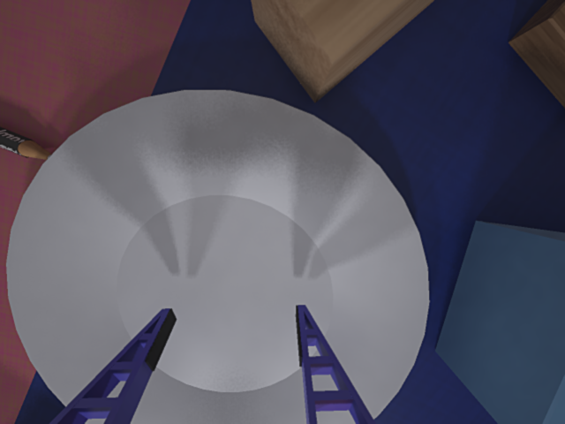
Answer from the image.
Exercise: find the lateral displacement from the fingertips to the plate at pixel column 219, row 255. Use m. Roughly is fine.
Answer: left by 0.01
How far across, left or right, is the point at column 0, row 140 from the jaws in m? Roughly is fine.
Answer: left by 0.12
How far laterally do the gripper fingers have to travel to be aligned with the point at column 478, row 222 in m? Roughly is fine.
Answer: right by 0.14
